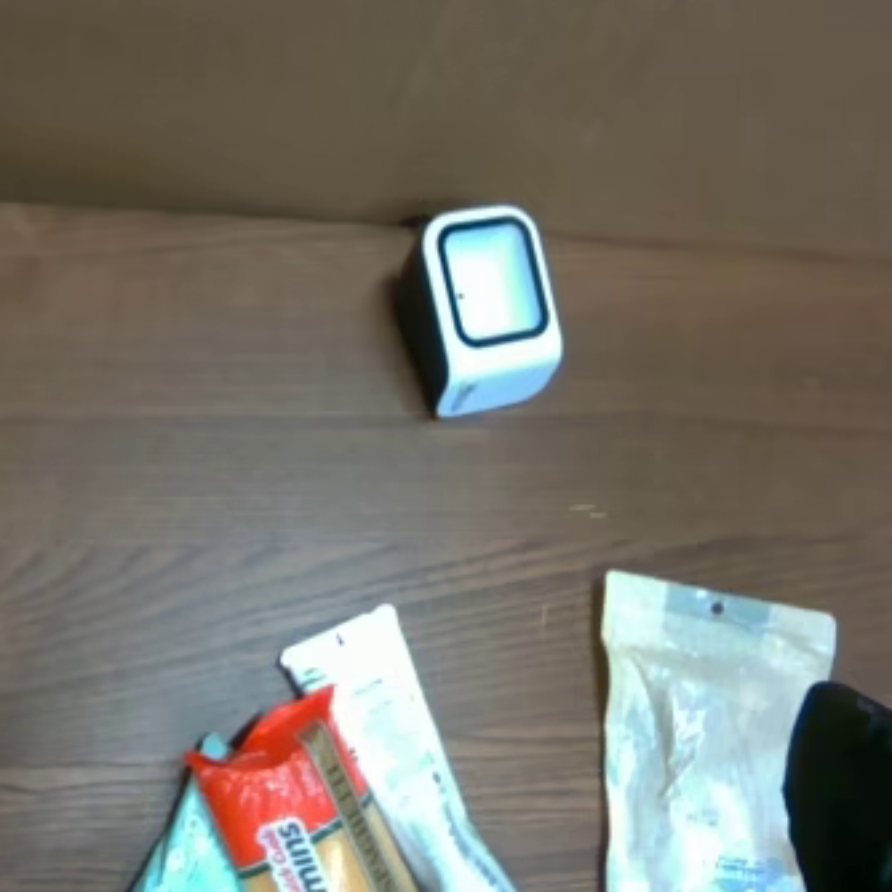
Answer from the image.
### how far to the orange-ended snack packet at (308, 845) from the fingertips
395 mm

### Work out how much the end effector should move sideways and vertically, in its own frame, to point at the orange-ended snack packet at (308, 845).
left by 5 mm; down by 319 mm

